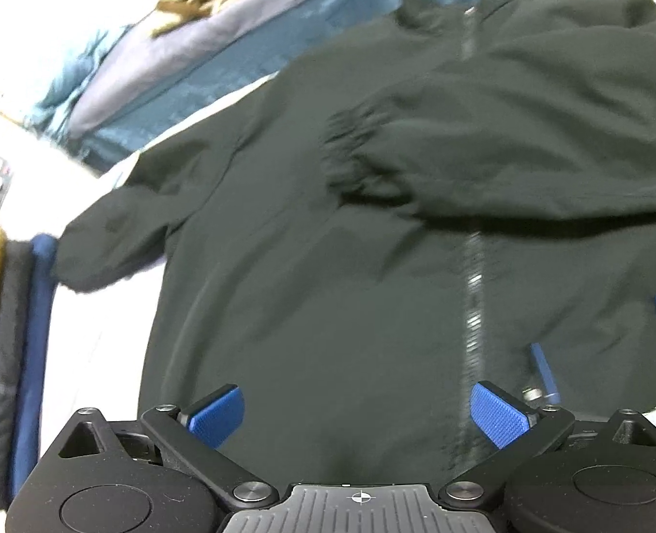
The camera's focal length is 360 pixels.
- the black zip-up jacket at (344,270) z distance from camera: 11.0 in.
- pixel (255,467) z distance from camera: 9.4 in.
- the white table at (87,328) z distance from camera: 16.8 in.
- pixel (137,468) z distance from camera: 2.4 in.
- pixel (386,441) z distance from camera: 8.5 in.
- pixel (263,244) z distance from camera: 12.5 in.
